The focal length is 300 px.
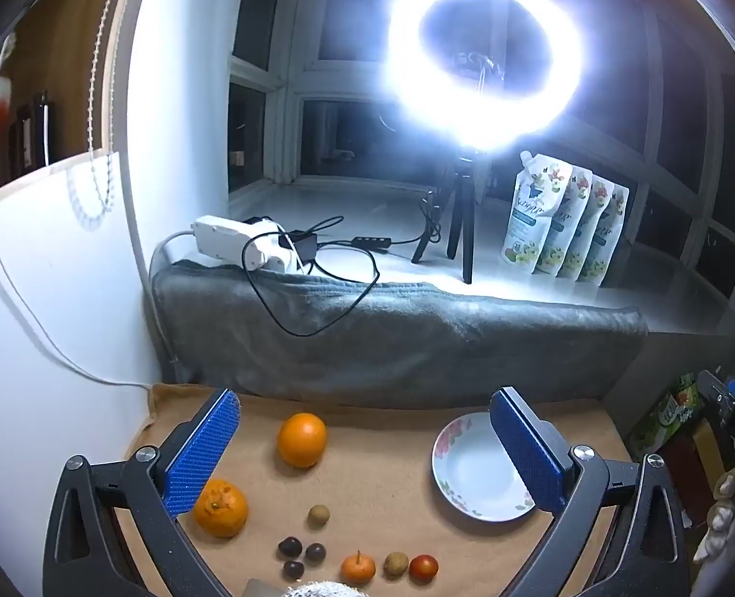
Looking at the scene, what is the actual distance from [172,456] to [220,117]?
2.071 ft

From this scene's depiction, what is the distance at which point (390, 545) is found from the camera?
0.263 metres

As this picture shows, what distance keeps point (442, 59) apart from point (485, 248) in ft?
1.291

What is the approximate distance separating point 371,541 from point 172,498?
32.3 centimetres

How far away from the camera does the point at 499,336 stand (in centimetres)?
36.8

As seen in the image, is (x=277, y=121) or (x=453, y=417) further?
(x=277, y=121)

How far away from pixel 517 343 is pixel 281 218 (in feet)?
1.705

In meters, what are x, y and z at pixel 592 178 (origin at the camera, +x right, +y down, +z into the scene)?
(0.440, -0.239, 0.428)

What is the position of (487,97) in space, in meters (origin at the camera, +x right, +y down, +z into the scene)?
(0.161, -0.272, 0.314)

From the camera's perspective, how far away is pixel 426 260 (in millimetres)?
504

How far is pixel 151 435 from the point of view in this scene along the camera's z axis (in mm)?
327

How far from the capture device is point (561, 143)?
2.883 feet

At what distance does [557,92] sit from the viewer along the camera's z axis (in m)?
0.269

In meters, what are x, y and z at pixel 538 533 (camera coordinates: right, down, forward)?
(0.233, 0.316, 0.258)

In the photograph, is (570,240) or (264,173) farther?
(264,173)

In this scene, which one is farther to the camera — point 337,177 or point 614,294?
point 337,177

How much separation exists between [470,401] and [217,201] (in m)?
0.603

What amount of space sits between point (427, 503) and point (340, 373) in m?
0.212

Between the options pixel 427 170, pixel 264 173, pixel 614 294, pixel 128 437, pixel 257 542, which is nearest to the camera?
pixel 257 542

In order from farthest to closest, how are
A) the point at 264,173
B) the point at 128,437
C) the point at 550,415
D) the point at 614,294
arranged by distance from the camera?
the point at 264,173 → the point at 614,294 → the point at 550,415 → the point at 128,437

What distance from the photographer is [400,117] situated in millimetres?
879

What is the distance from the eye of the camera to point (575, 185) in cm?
43.2

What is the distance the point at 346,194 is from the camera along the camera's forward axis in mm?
888
